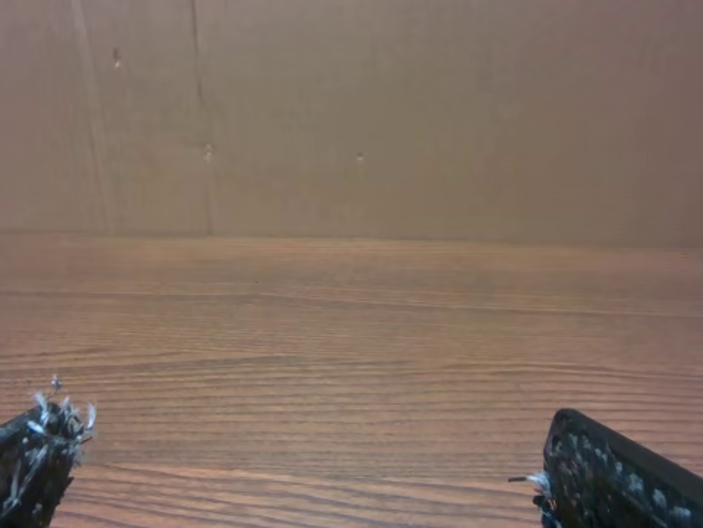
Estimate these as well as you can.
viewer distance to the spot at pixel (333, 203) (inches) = 25
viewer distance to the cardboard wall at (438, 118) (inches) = 23
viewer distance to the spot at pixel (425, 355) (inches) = 17
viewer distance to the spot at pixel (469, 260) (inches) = 23
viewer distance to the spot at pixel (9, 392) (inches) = 14
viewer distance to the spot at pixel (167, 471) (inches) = 12
